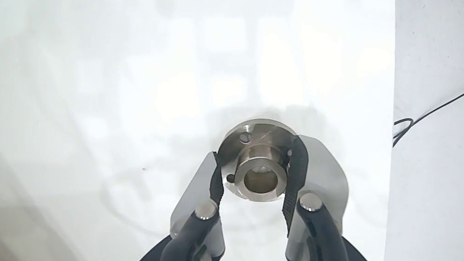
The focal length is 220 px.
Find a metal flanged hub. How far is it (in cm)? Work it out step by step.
Position in the image: (252, 157)
Opposite edges: (246, 198), (260, 119)
Size in pixels = √((260 − 246)² + (198 − 119)²) = 80 px
Physical size ≈ 4.2 cm
Depth = focal length × physical size ÷ size in pixels = 220 × 4.2 ÷ 80 = 11.6 cm
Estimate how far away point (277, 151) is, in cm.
11.5
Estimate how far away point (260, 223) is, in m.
0.17
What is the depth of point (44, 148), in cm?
14.8
